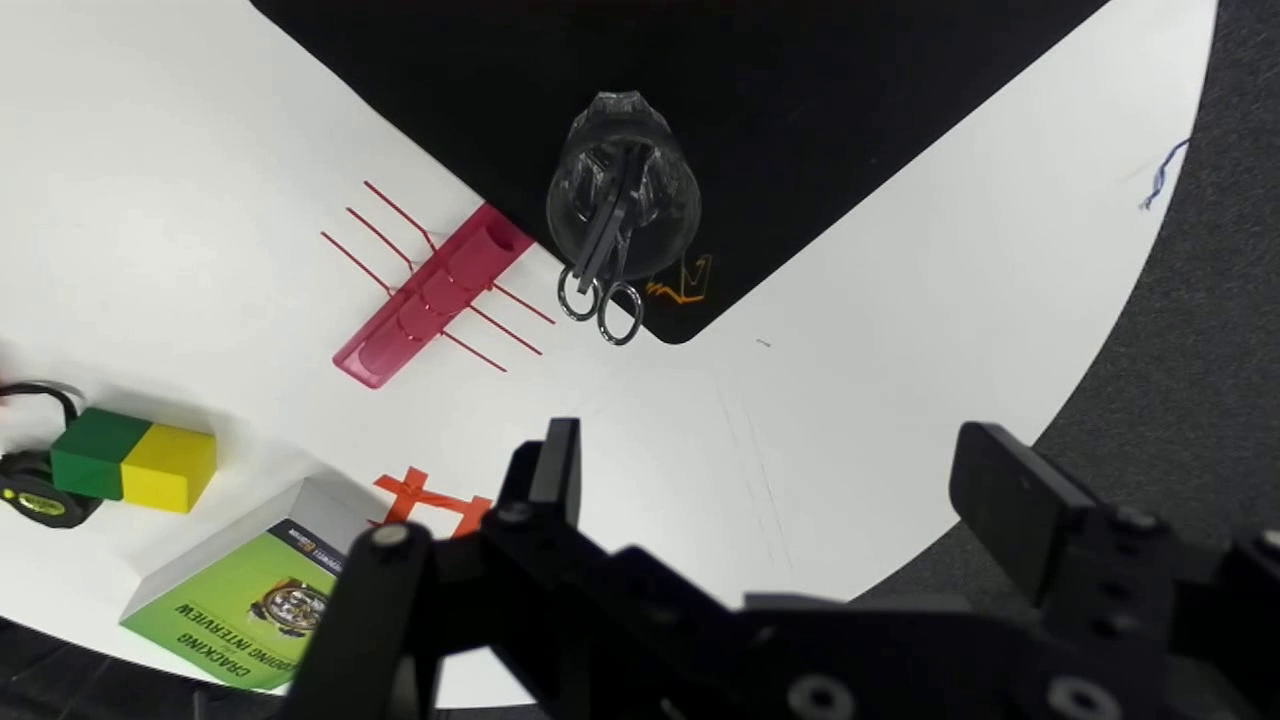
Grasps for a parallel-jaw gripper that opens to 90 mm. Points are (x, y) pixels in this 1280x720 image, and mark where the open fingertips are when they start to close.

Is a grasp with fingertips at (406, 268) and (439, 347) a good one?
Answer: Yes

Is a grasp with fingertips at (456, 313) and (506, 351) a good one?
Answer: No

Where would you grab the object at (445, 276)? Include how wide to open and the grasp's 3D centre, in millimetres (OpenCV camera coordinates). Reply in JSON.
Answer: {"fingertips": [[405, 276], [465, 323]], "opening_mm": 56, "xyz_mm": [-143, -43, 507]}

